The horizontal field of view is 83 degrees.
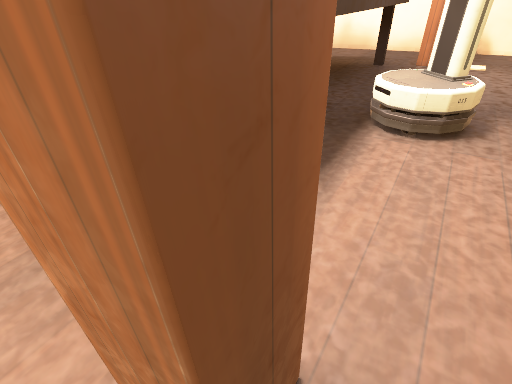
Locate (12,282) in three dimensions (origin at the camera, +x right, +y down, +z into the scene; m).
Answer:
(-0.677, 0.252, 0.806)

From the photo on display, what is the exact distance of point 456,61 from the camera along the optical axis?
144.1cm

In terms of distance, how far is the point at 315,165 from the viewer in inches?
11.75

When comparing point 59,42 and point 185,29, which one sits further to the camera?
point 185,29

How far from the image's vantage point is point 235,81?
0.149 metres

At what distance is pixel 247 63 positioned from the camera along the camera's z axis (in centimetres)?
15.3

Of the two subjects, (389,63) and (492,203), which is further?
(389,63)

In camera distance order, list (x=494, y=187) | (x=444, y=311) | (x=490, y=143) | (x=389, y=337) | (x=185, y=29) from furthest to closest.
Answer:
1. (x=490, y=143)
2. (x=494, y=187)
3. (x=444, y=311)
4. (x=389, y=337)
5. (x=185, y=29)

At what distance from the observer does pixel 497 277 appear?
76.4 cm

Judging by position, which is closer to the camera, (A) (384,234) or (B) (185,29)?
(B) (185,29)

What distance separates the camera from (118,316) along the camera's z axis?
8.92 inches

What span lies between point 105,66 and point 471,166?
1513 mm

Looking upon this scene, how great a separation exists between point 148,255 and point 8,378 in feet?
2.435

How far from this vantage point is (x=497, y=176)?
117.3cm

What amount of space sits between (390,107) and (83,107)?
5.410ft

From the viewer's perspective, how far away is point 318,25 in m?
0.214

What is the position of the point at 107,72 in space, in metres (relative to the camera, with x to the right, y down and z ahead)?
(-0.047, -0.038, 0.092)

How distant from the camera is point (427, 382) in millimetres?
565

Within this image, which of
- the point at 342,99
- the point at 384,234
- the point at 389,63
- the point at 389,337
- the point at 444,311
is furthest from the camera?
the point at 389,63

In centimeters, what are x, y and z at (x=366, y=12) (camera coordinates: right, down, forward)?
(143.1, -232.5, 375.3)

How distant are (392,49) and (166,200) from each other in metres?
4.506

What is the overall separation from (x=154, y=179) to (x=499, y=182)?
1424 millimetres

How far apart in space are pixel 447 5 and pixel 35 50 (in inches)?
74.73
